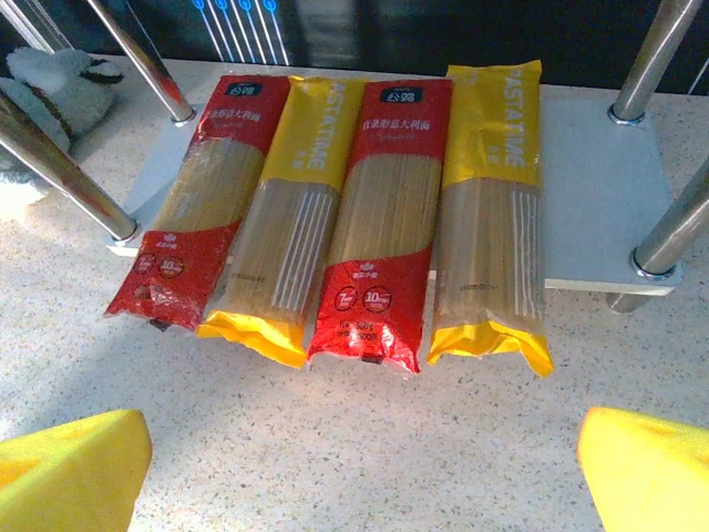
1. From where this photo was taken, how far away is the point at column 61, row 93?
55.0 centimeters
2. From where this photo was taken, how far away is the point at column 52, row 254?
51.1 centimeters
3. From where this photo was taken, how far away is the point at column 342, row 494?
33.7 centimeters
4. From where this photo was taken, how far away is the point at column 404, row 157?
37.3 centimeters
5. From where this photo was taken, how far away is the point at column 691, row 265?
38.3 centimeters
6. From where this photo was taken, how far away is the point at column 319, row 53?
58.9 centimeters
